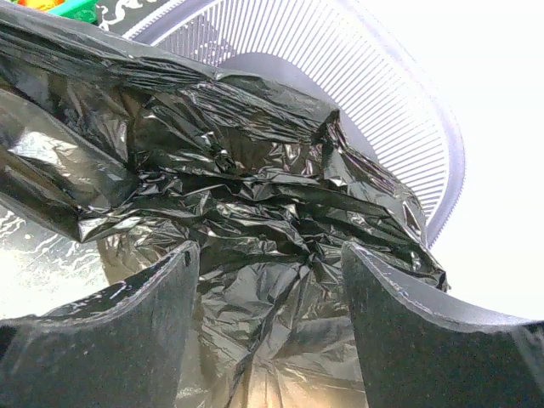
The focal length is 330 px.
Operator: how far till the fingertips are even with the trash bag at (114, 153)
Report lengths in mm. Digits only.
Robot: 59
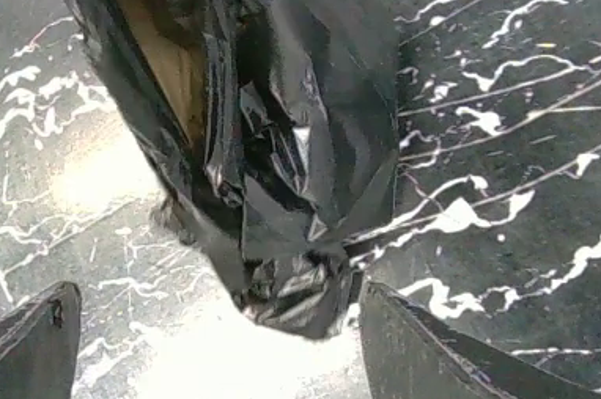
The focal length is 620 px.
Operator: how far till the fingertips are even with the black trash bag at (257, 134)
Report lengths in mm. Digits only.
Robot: 86
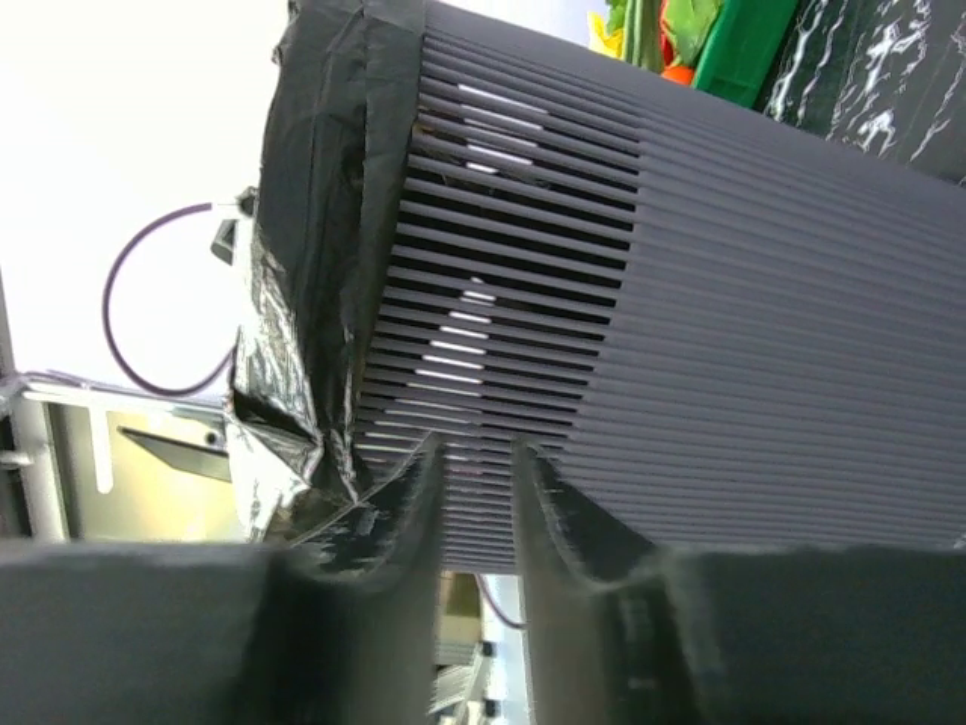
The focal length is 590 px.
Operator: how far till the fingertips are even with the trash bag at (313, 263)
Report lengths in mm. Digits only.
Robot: 39
